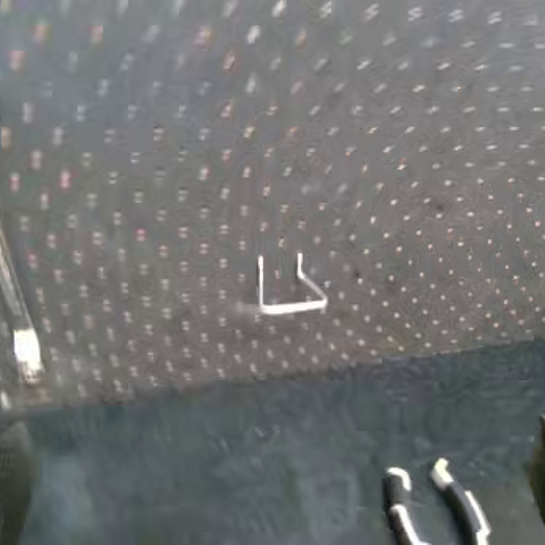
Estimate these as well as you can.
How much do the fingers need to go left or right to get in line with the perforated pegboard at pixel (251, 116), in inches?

left by 1.0

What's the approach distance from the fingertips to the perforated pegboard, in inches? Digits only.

8.9

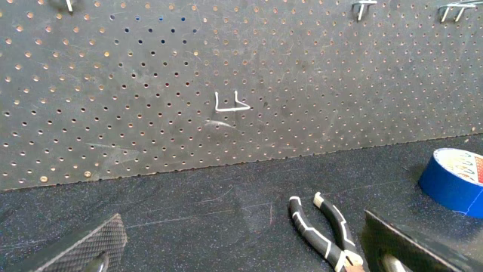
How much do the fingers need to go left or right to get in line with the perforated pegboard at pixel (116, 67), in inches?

left by 6.2

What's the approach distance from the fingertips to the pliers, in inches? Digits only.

3.8

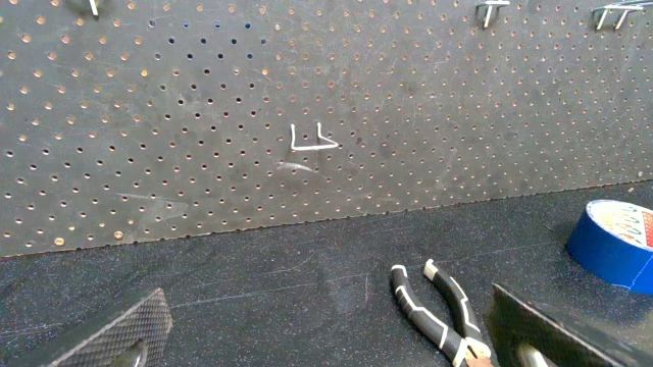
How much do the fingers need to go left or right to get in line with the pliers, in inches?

right by 3.9

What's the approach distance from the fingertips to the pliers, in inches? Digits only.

3.8

